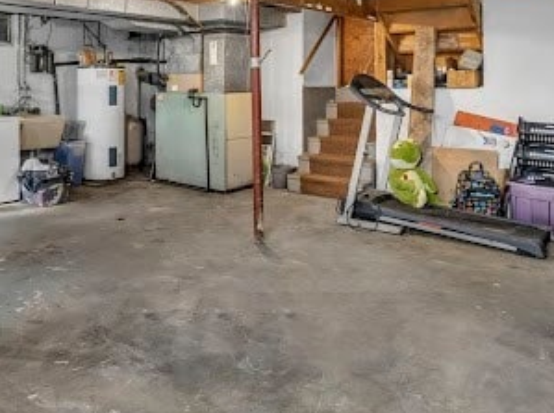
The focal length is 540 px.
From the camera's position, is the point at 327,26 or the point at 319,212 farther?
the point at 327,26

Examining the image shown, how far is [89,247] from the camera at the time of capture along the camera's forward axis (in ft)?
14.0

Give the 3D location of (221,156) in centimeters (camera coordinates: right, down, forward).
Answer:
(-69, -61, 640)

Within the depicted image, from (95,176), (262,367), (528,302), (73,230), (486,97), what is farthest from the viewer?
(95,176)

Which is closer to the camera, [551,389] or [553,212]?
[551,389]

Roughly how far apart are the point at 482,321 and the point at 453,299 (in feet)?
1.01

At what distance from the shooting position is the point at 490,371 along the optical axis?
9.24ft

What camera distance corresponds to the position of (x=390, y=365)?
2.79 meters

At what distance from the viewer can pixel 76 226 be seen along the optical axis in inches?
189

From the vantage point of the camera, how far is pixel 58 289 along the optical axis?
339cm

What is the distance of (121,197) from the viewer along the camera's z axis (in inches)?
239

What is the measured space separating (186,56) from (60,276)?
413cm

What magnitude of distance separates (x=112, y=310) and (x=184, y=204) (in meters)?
2.78

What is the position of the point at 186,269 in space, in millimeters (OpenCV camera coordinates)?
(-665, 427, 3903)

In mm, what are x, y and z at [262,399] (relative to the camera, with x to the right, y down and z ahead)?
(-86, 778, 2430)

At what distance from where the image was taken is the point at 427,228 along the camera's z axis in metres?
4.96

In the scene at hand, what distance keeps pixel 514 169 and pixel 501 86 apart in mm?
887

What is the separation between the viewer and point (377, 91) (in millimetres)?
4809

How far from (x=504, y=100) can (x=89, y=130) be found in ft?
15.7

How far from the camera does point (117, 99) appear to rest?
6.66 meters

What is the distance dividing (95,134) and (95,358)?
4650mm

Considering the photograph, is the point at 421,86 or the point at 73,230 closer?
the point at 73,230

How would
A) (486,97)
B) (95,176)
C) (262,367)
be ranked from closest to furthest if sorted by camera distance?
(262,367) → (486,97) → (95,176)
